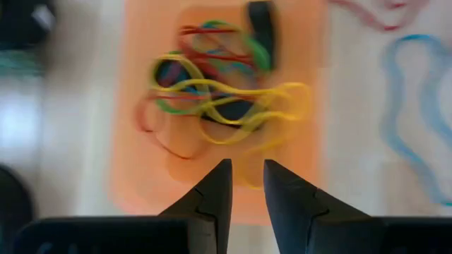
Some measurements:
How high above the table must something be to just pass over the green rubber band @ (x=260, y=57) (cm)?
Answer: 1.6cm
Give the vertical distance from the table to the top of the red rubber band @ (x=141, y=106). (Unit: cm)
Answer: 3.8cm
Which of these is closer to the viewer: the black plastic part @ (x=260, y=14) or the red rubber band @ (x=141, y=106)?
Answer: the black plastic part
